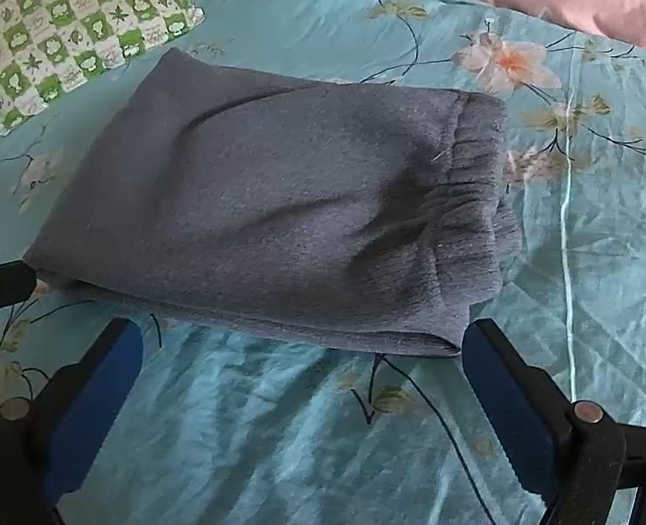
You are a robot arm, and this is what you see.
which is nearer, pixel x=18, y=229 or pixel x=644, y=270 Pixel x=644, y=270 is closer to the camera.
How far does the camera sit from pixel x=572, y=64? I'd say 32.9 centimeters.
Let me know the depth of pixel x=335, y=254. Its depth is about 17.2 centimeters.
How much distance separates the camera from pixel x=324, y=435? I'd say 16.2 centimeters.
